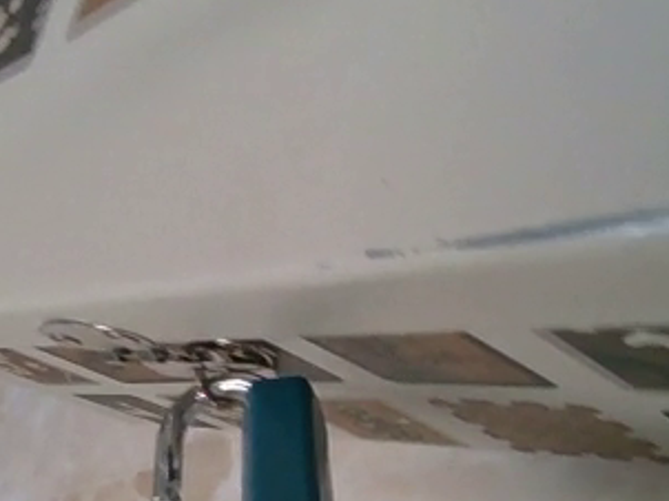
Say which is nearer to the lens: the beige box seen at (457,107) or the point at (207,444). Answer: the beige box seen at (457,107)
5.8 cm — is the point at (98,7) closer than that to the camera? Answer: nope
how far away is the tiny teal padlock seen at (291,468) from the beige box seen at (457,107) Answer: approx. 4.4 cm
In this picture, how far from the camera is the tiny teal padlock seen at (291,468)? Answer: approx. 9.6 cm
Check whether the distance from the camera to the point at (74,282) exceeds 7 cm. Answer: yep
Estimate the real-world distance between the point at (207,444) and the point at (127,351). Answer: approx. 9.1 cm
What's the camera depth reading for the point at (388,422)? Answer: approx. 14.6 cm
